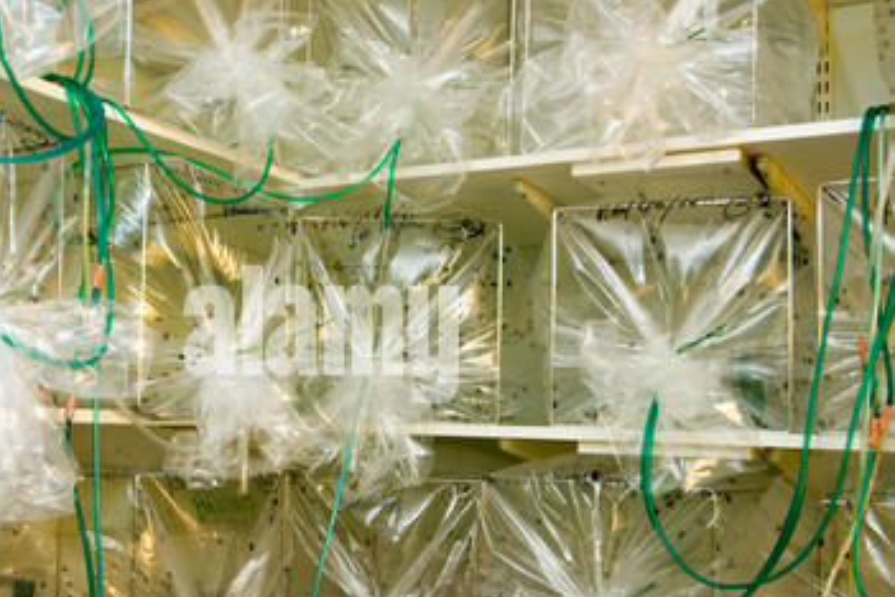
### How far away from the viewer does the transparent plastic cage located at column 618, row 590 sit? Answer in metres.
1.60 metres

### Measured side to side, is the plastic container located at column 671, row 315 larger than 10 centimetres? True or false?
true

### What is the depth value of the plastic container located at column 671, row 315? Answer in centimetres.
156 centimetres

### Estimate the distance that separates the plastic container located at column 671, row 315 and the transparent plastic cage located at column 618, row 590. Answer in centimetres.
33 centimetres

